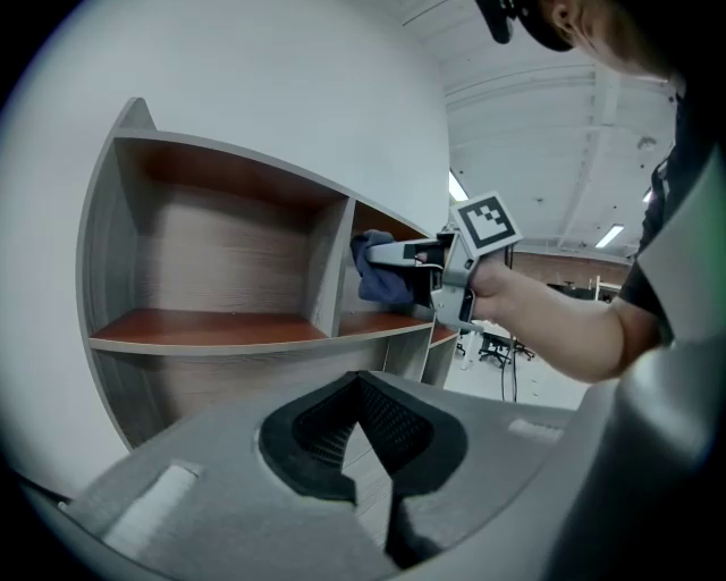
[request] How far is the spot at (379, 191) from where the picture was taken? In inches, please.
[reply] 17.3
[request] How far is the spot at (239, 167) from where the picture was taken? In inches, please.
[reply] 6.0
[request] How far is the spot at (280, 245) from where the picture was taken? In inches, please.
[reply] 11.8
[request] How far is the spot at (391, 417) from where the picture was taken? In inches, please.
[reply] 2.8
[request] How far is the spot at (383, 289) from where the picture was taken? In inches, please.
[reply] 9.5
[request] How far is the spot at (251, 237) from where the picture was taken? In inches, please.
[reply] 10.3
